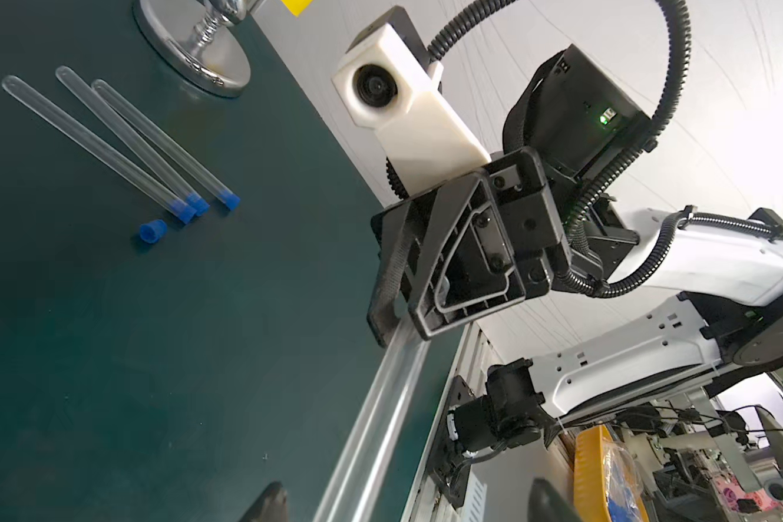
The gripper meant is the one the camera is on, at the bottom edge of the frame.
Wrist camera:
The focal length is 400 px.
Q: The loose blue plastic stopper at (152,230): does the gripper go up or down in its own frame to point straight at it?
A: It's down in the gripper's frame.
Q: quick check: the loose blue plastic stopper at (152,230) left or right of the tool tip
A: I'd say left.
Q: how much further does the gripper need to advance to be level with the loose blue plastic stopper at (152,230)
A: About 0.265 m along the axis.
